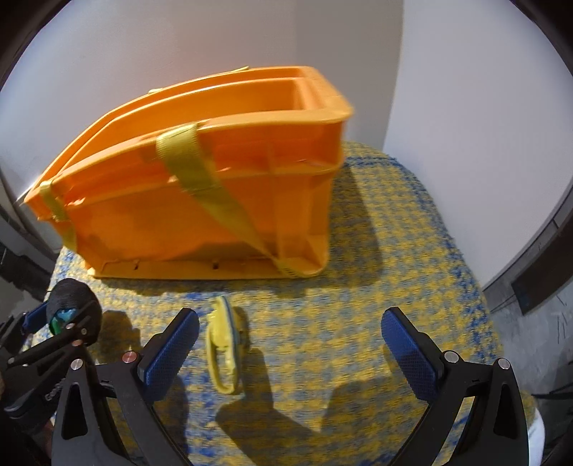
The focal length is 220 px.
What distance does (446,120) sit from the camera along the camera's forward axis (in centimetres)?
19.1

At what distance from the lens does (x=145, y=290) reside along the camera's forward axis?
0.175 m

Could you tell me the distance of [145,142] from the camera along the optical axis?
0.071 meters

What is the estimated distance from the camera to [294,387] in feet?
0.460

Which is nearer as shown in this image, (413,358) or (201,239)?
(413,358)

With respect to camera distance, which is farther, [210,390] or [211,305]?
[211,305]

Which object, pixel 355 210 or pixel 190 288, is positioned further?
pixel 355 210

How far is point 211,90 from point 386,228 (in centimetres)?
24.7

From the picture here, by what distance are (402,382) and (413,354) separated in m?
0.104

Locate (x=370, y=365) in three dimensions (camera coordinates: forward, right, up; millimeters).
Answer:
(148, 63, -96)

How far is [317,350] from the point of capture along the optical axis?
15.7cm

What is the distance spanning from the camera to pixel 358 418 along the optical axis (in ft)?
0.401

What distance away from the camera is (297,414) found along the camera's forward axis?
4.98 inches

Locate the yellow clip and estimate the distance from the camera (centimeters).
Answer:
(224, 351), 15.0 centimeters

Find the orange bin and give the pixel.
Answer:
(201, 201)

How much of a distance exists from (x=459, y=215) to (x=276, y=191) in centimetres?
23.8

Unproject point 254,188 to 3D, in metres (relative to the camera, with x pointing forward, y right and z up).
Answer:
(0.109, -0.019, 0.030)

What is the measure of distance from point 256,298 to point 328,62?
0.359m

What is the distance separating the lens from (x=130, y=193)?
0.312 feet
